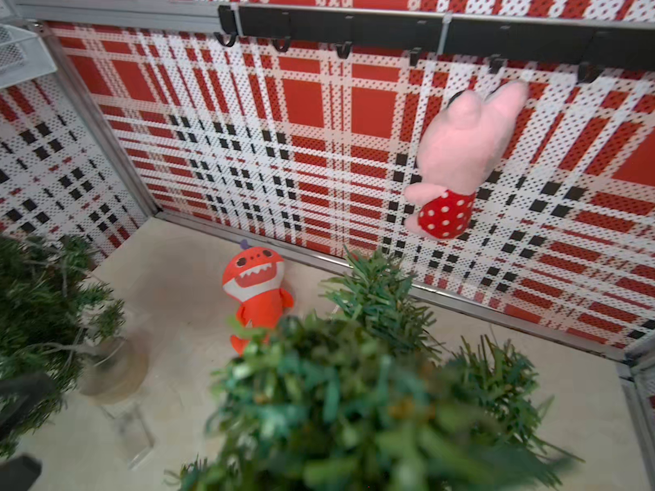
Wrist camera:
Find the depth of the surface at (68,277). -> approx. 35.9 cm
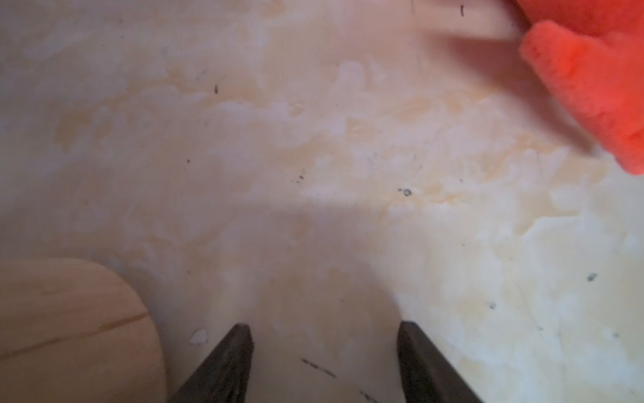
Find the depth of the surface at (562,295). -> approx. 10.2 cm
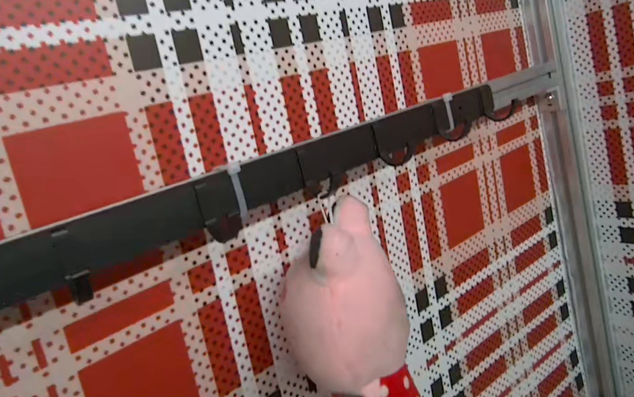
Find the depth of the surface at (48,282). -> approx. 24.9 cm
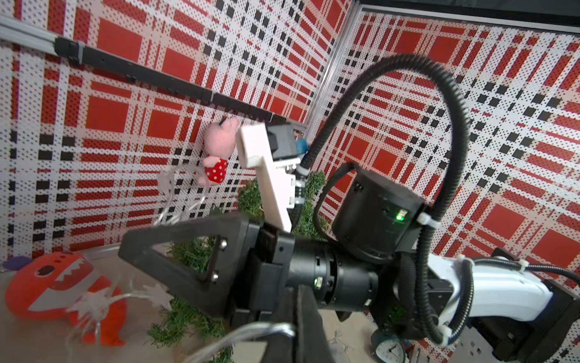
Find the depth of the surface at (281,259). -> approx. 14.5 cm
